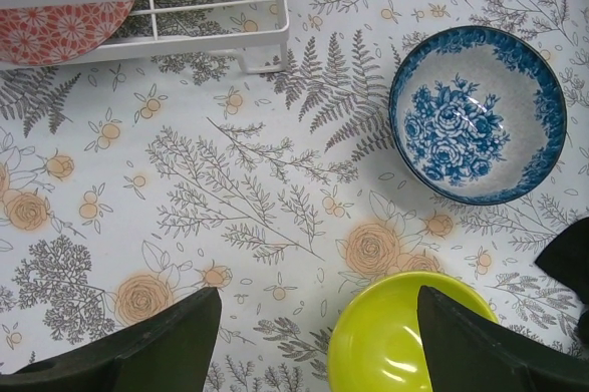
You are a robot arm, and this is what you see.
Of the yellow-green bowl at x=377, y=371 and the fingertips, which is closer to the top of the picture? The fingertips
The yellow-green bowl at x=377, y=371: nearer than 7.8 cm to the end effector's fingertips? No
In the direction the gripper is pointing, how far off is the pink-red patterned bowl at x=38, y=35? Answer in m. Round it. ~0.14 m
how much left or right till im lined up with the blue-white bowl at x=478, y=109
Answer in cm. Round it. 12 cm right
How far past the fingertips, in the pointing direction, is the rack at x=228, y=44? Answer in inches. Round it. ~7 in
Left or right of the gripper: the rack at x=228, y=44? Left
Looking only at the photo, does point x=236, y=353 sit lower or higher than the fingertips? Lower
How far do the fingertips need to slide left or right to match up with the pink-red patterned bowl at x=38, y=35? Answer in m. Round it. 0.16 m left
